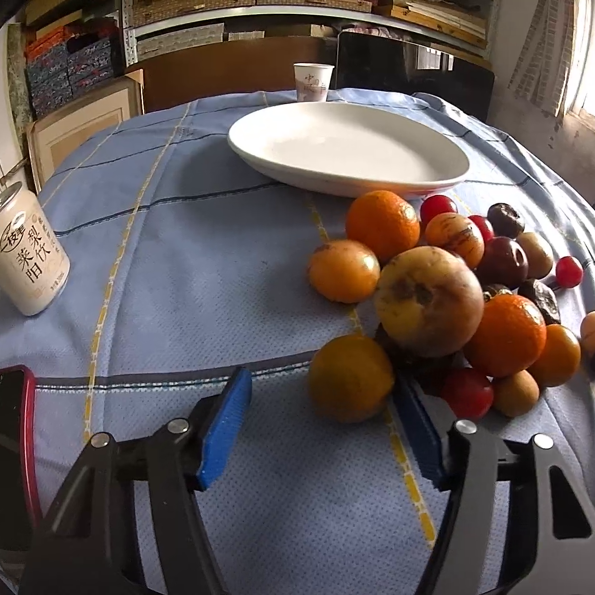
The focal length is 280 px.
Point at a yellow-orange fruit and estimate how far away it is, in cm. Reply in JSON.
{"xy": [349, 376], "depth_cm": 10.2}
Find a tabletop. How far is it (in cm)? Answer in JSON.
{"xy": [179, 274], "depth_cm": 16.6}
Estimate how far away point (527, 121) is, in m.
1.02
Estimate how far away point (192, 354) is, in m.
0.14
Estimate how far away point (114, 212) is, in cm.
20.5
